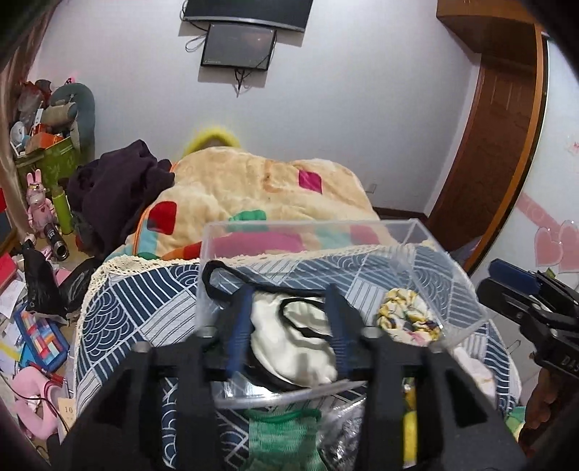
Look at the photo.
In this image, the beige blanket at (261, 188) is behind pixel (413, 257) by roughly 35.0 cm.
Between the beige blanket at (261, 188) and pixel (136, 139), the distance is 116.6 cm.
The distance between the lens and pixel (423, 129) is 155.1 cm.
Seen from the camera, of pixel (353, 288) and pixel (295, 342) the further one is pixel (353, 288).
